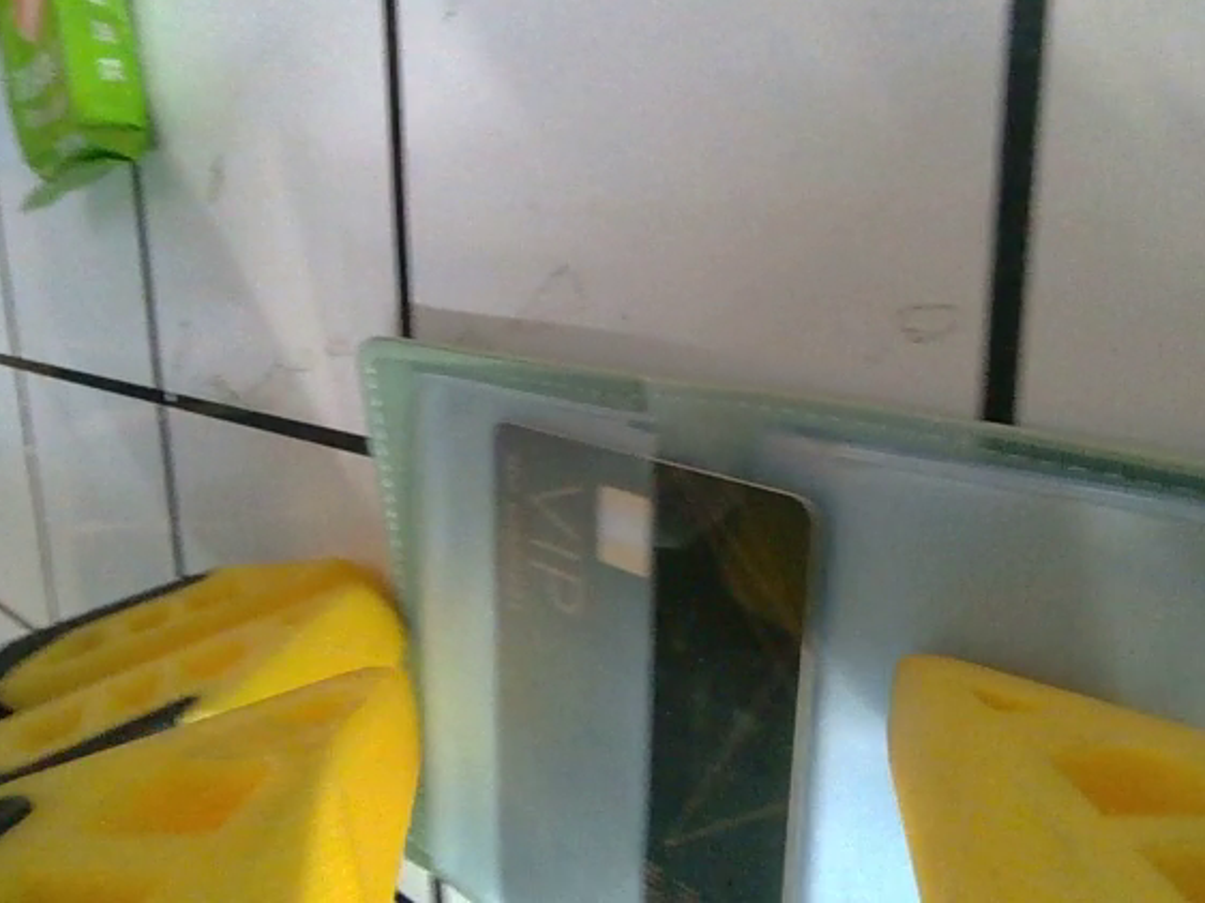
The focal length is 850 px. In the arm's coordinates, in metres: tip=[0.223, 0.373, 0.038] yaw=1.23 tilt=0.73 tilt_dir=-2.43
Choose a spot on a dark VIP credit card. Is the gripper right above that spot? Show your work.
Dark VIP credit card: pixel (674, 668)
Where the gripper would land: (762, 635)
Offset right in the picture: about -0.014 m
Offset up in the picture: about -0.008 m
Picture right, in the arm's axes = (cos(yaw), sin(yaw)) = (cos(1.23), sin(1.23)) = (0.334, 0.942)
Picture up, in the arm's axes = (-sin(yaw), cos(yaw)) = (-0.942, 0.334)
Move = offset right * picture right + offset up * picture up = -0.014 * (0.334, 0.942) + (-0.008) * (-0.942, 0.334) = (0.003, -0.016) m
New position = tip + move = (0.223, 0.373) + (0.003, -0.016) = (0.226, 0.357) m
Length of the move = sqrt(0.003^2 + (-0.016)^2) = 0.016 m
Lined up (within 0.02 m)? 0.016 < 0.02, so yes
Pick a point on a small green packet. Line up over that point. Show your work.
Small green packet: pixel (69, 24)
Where the gripper would land: (762, 635)
Offset right in the picture: about -0.158 m
Offset up in the picture: about 0.105 m
Picture right, in the arm's axes = (cos(yaw), sin(yaw)) = (cos(1.23), sin(1.23)) = (0.334, 0.942)
Picture up, in the arm's axes = (-sin(yaw), cos(yaw)) = (-0.942, 0.334)
Move = offset right * picture right + offset up * picture up = -0.158 * (0.334, 0.942) + 0.105 * (-0.942, 0.334) = (-0.152, -0.114) m
New position = tip + move = (0.223, 0.373) + (-0.152, -0.114) = (0.071, 0.259) m
Length of the move = sqrt((-0.152)^2 + (-0.114)^2) = 0.190 m
Lined up already (within 0.02 m)? 0.190 >= 0.02, so no
